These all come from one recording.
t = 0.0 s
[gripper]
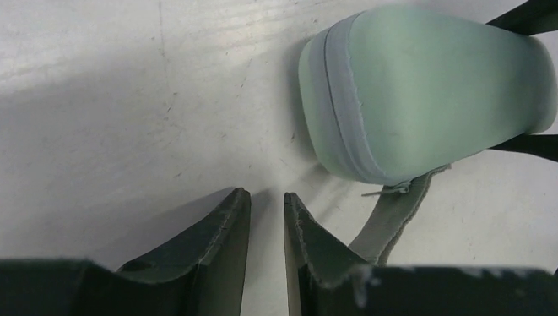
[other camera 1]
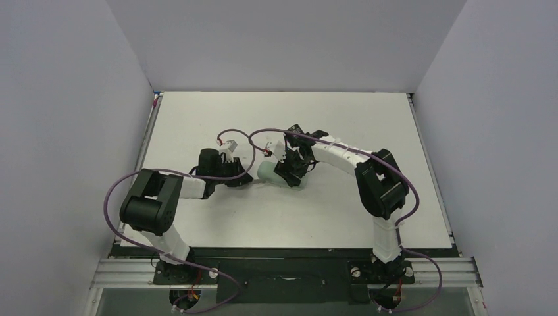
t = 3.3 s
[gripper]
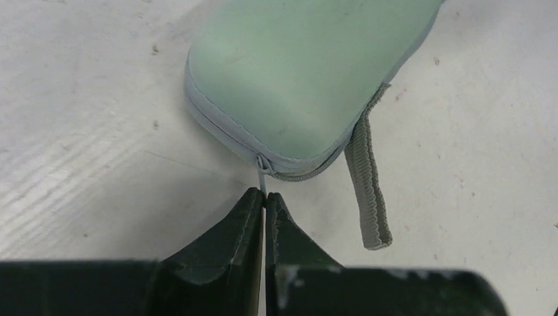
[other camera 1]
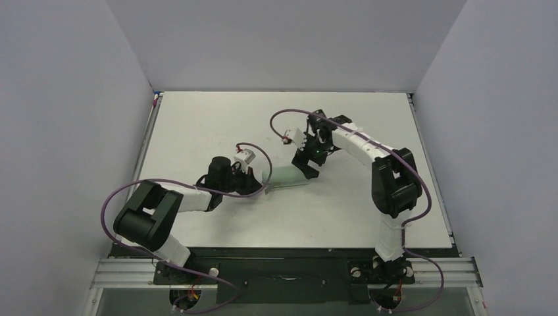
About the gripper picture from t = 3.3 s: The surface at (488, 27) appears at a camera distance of ten inches.
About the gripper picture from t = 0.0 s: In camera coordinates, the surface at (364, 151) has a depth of five inches.
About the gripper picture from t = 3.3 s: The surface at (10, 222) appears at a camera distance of five inches.
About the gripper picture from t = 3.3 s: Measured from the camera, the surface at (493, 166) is ten inches away.
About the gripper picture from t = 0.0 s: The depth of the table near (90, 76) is five inches.
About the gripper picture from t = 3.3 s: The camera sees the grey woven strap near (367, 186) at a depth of six inches.
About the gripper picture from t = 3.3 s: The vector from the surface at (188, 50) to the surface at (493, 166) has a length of eight inches.
